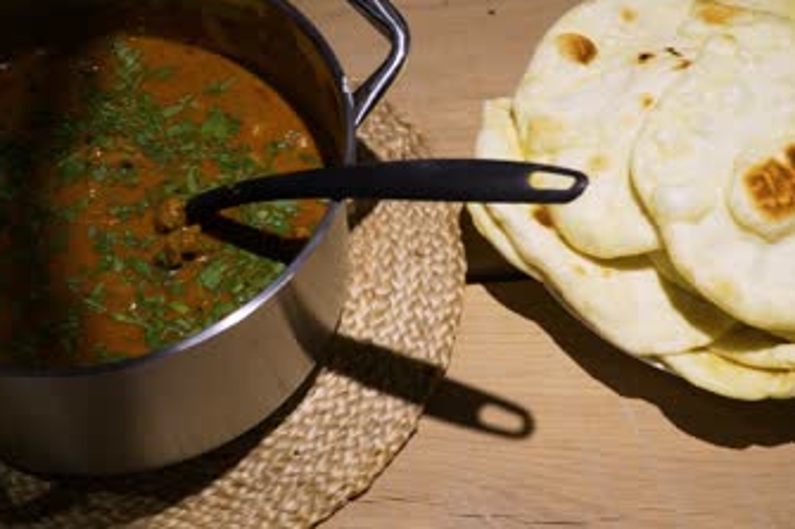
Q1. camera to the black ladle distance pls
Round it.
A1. 71 centimetres

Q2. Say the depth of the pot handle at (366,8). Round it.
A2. 81 centimetres

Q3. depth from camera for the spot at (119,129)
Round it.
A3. 85 centimetres

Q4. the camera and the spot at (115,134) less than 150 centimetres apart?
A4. yes

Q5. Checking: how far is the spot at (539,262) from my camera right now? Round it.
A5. 83 centimetres

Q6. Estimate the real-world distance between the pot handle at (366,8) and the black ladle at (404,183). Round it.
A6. 14 centimetres

